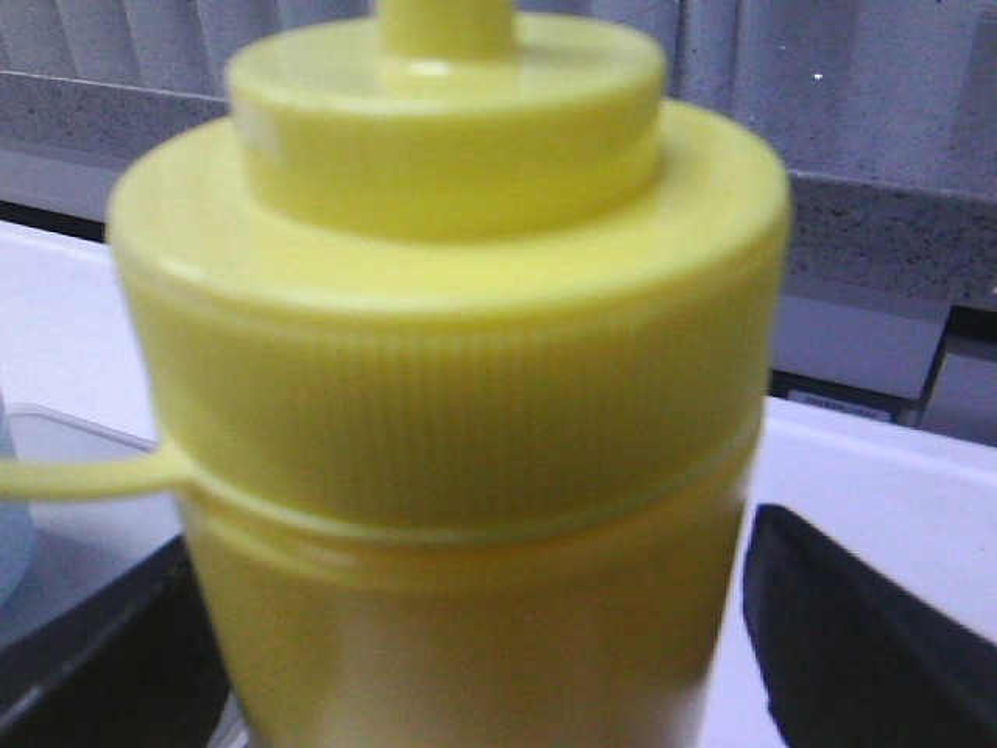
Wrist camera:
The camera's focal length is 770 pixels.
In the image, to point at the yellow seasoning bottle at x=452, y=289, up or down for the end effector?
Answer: up
